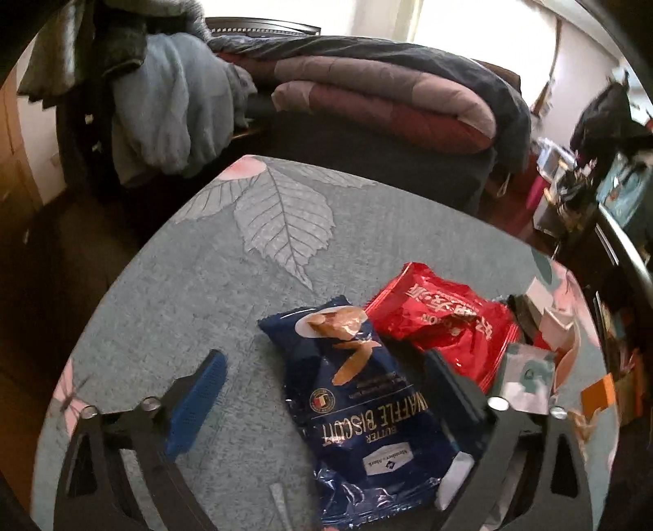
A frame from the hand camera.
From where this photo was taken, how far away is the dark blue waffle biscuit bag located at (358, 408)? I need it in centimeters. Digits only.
11
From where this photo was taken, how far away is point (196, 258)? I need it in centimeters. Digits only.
18
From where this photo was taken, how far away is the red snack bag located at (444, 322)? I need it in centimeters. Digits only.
13
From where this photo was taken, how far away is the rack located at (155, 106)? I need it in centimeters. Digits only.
29
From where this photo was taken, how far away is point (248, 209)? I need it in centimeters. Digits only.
22
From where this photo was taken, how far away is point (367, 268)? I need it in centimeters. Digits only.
20
